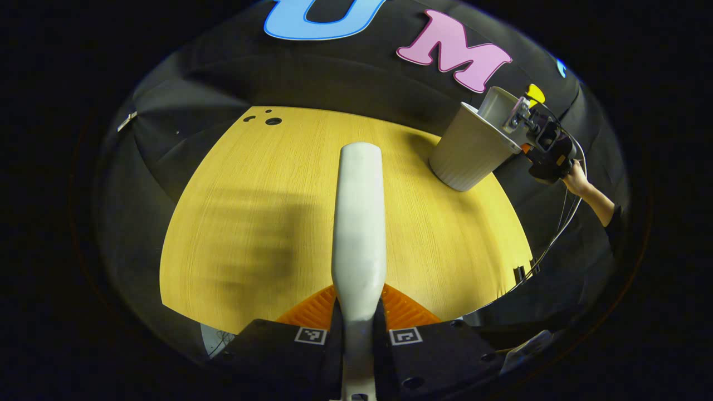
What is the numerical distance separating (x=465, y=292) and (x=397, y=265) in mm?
175

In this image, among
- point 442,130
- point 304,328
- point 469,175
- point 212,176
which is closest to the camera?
point 304,328

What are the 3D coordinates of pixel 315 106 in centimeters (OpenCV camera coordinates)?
(-13.5, -36.6, 49.4)

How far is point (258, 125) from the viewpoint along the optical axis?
1.306 ft

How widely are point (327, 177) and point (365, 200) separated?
0.244 meters

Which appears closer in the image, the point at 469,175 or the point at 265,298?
the point at 265,298

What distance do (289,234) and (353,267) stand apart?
0.189 metres

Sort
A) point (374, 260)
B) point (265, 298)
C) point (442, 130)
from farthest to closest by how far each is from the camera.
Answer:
point (442, 130) → point (265, 298) → point (374, 260)

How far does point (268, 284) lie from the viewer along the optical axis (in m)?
0.204

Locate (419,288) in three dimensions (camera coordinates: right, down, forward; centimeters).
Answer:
(10.7, 16.2, 25.7)

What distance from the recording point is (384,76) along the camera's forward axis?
379 millimetres

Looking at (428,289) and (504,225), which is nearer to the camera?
(428,289)

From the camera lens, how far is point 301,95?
17.25 inches

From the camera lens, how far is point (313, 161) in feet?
1.189

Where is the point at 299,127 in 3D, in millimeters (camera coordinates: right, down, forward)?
(-154, -240, 428)

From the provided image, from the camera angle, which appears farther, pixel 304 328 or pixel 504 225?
pixel 504 225

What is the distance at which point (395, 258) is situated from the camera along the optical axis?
28.0 centimetres

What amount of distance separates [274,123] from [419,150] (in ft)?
1.452

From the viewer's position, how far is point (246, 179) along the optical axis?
293 millimetres

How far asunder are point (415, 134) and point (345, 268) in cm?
61.6

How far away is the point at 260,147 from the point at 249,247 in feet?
0.850

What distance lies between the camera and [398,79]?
38.6cm

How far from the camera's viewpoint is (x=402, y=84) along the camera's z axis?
406mm
